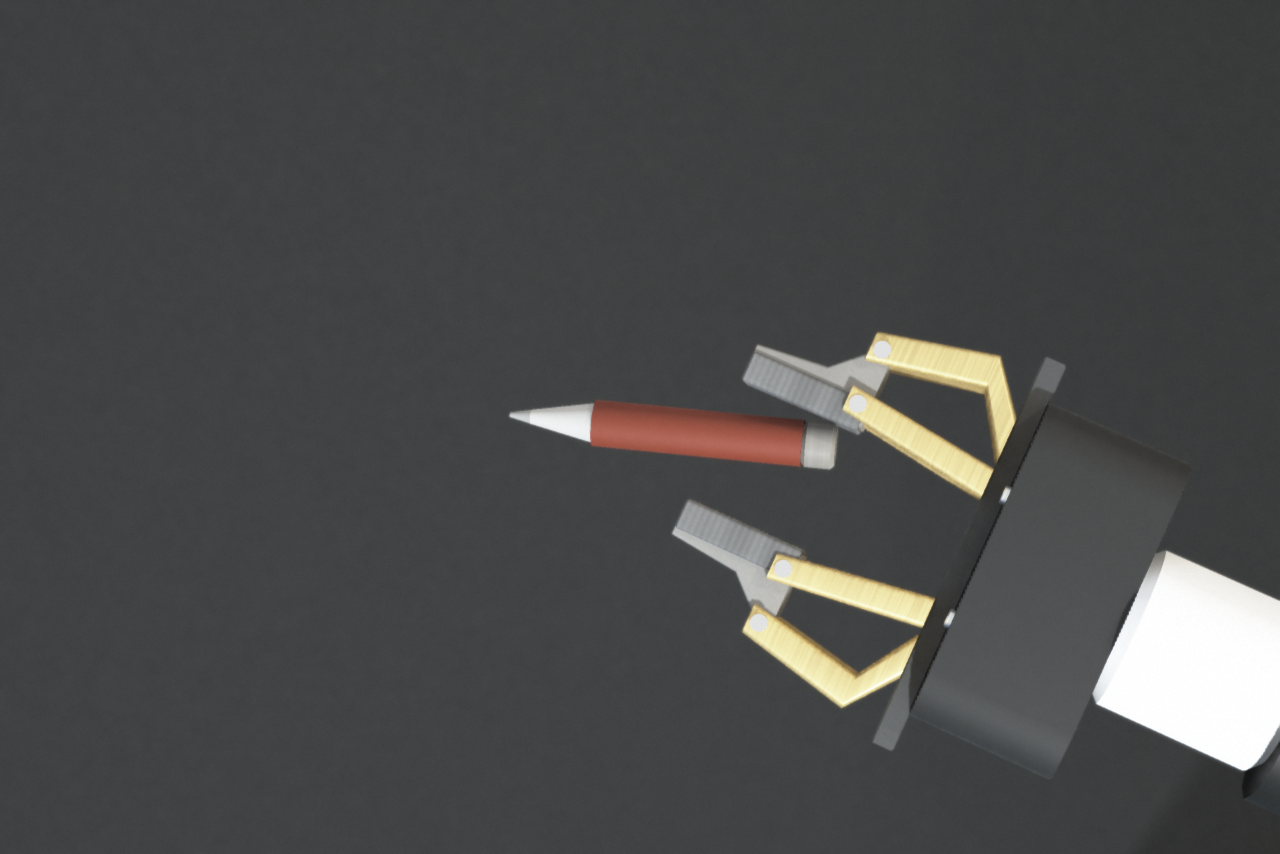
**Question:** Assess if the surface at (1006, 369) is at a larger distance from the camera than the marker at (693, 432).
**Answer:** yes

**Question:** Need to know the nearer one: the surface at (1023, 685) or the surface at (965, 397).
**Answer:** surface at (1023, 685)

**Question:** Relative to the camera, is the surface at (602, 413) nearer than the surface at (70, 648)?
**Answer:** yes

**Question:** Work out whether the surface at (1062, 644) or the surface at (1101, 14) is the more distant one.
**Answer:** surface at (1101, 14)

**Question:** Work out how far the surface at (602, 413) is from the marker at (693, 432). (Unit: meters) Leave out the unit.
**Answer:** 0.024

